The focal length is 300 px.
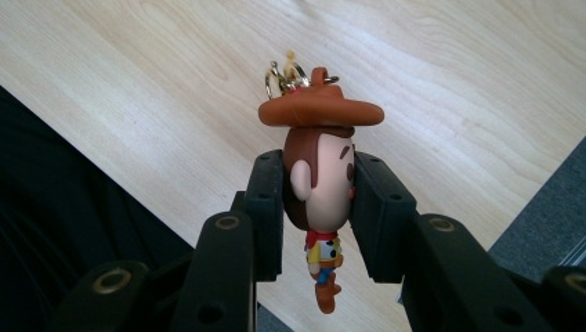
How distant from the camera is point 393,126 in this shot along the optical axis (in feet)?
0.873

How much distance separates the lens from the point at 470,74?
0.265 meters

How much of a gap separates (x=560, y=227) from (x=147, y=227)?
3.710ft

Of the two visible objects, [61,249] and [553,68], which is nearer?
[553,68]

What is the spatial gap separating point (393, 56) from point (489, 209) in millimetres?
161

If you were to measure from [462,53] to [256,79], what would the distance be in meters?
0.184

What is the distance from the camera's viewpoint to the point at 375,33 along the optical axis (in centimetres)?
26.5

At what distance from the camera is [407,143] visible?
0.873 feet

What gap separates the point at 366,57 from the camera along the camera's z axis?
0.266 m

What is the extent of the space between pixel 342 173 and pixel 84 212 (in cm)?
34.7

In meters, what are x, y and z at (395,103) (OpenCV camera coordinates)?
(0.092, -0.056, 0.266)

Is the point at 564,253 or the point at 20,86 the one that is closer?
the point at 20,86

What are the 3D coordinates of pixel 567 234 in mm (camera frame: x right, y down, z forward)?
(829, 207, 900)

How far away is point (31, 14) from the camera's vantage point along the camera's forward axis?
0.269 meters

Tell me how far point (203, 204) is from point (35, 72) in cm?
19.4

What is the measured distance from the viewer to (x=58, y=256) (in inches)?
12.88

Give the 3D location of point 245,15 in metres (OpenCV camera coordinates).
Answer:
(-0.042, -0.133, 0.267)

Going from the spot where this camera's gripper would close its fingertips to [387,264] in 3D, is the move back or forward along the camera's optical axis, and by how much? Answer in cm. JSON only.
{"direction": "back", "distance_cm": 3.5}

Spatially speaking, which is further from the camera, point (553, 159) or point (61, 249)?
point (61, 249)

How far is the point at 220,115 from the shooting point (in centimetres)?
26.8

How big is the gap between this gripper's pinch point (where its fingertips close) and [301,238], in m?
0.167

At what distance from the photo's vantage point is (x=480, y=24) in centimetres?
26.4

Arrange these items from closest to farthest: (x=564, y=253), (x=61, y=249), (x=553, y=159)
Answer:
(x=553, y=159) → (x=61, y=249) → (x=564, y=253)

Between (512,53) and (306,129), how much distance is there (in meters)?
0.274

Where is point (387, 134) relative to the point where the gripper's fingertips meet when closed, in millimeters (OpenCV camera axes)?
(76, -34, 154)

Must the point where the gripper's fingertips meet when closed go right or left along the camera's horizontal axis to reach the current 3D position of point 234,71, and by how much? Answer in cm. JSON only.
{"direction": "left", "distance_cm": 6.1}

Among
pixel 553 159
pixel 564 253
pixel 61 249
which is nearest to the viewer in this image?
pixel 553 159
